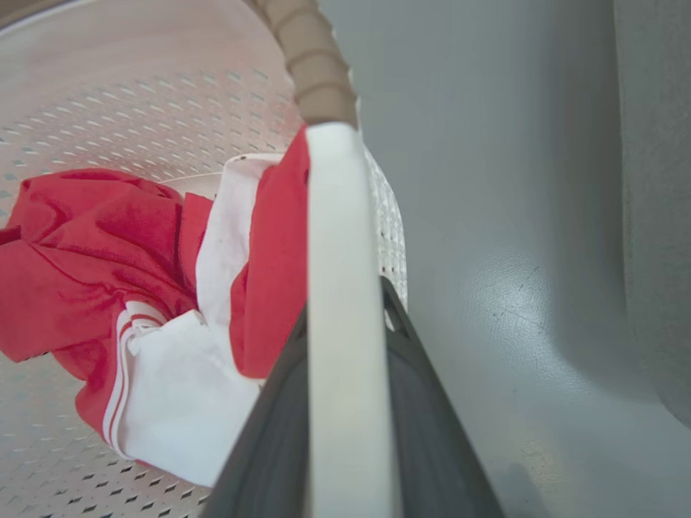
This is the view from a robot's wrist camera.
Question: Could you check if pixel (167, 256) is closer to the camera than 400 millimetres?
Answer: Yes

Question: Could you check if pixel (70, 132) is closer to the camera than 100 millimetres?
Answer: No

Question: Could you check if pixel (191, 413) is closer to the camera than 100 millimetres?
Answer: No

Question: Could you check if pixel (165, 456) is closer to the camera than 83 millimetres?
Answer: No

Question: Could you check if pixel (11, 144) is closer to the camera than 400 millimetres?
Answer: Yes

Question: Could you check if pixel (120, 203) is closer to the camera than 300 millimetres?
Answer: Yes

